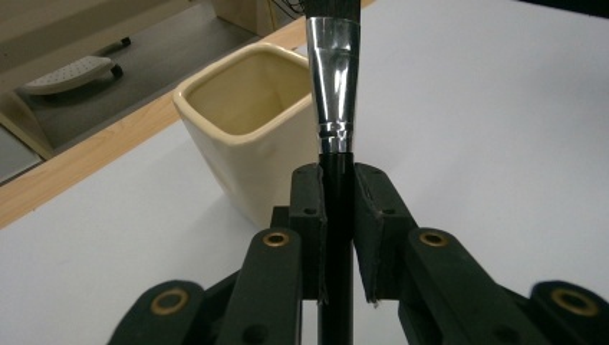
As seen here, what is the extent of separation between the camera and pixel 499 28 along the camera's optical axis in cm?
38.3

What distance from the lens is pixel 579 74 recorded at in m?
0.31

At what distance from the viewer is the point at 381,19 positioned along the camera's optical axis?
43.2 centimetres

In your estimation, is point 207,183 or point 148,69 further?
point 148,69

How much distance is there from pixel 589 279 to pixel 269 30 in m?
1.73

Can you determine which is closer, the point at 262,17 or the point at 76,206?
the point at 76,206

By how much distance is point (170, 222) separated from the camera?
0.861 feet

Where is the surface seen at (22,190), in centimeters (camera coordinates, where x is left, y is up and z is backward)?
(30.8, -1.9, -33.7)

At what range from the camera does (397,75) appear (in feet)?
1.15

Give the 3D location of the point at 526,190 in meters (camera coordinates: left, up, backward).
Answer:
(-0.171, -0.014, -0.239)

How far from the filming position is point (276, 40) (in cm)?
47.6

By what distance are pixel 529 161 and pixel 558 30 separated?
0.725ft

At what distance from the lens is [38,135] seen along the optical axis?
1284mm

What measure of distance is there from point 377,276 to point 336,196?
0.03 metres

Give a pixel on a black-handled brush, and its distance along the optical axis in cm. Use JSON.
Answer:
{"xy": [335, 137], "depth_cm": 8.7}

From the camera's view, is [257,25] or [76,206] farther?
[257,25]

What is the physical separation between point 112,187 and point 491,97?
0.38 m

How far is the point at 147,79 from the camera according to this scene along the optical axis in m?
1.61
